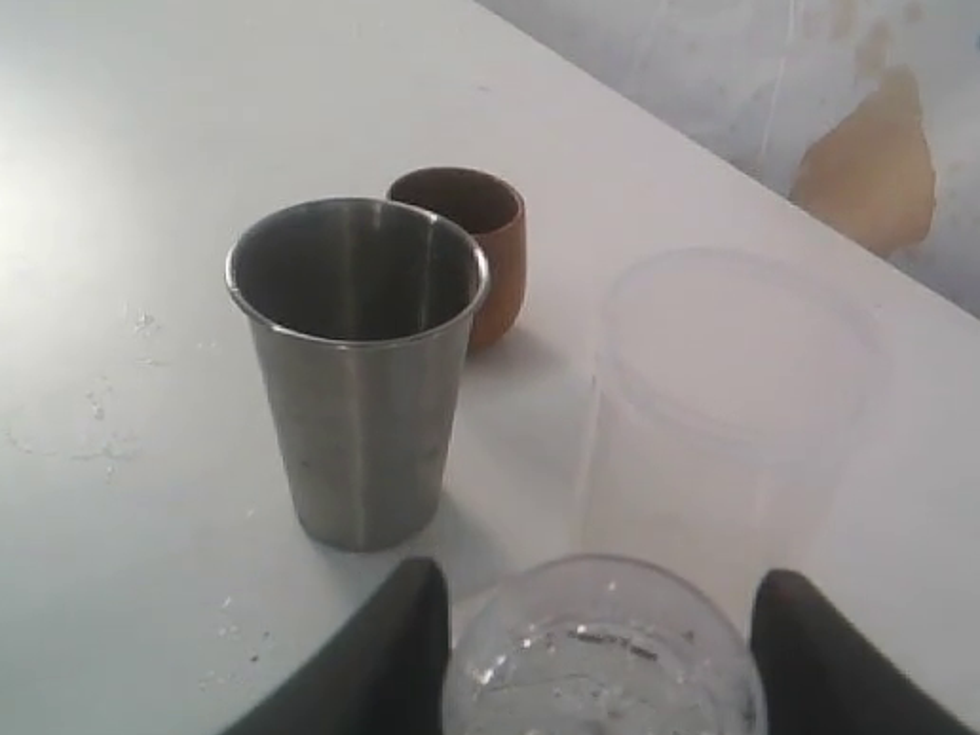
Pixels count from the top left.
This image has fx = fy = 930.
In this shot, the vertical image direction of the wooden cup at x=485, y=204 with respect to the frosted cup at x=737, y=375 is up.
In this photo, the way the frosted cup at x=737, y=375 must go, left or right, to reach the wooden cup at x=485, y=204 is left.
